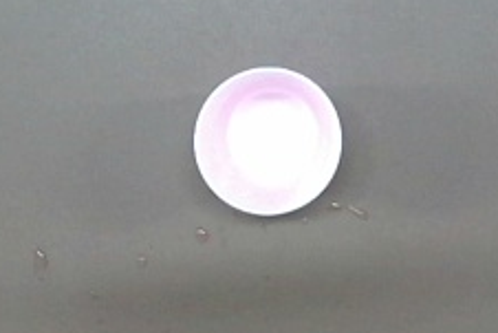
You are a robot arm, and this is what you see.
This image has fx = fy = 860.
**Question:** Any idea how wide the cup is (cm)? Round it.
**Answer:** 9

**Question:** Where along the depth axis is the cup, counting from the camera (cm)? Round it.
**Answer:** 52

